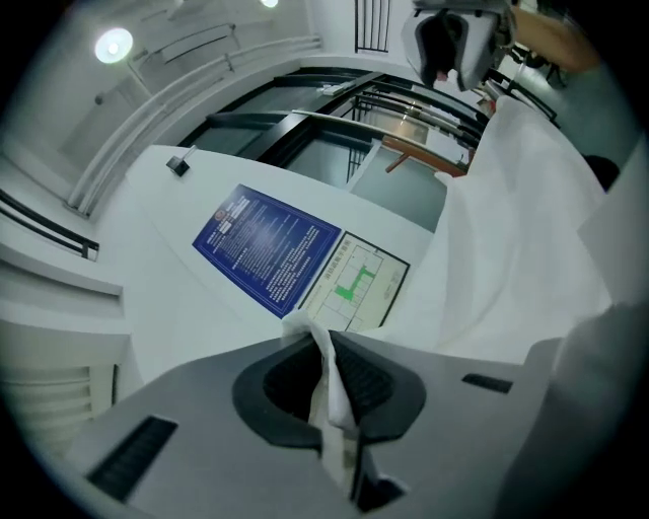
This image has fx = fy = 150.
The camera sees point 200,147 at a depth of 153.9 centimeters.
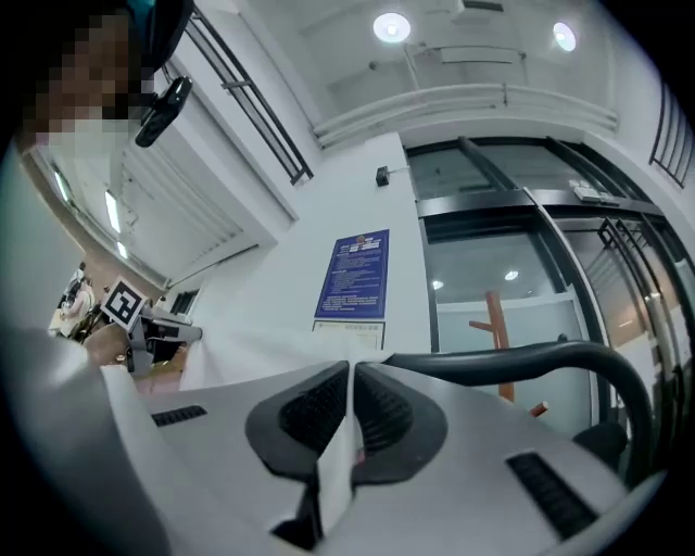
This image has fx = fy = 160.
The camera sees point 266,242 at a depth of 127.2 centimeters.
